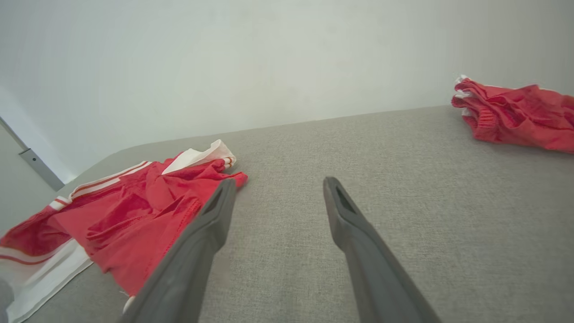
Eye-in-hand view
Out of the spot at x=305, y=191 and the spot at x=211, y=290, closest to the camera is the spot at x=211, y=290.
Going straight from the spot at x=305, y=191 to the spot at x=164, y=280 covers 210 millimetres.
The camera sees the spot at x=486, y=250 at a depth of 168 millimetres.
A straight line from the spot at x=260, y=262 to the spot at x=486, y=250 would be 188 millimetres long.
Of the two, the spot at x=124, y=21 and the spot at x=260, y=262, the one nearest the camera is the spot at x=260, y=262.
The scene depth at the spot at x=484, y=239 is 176 millimetres.
The spot at x=164, y=280 lies at roughly 61 millimetres from the camera.
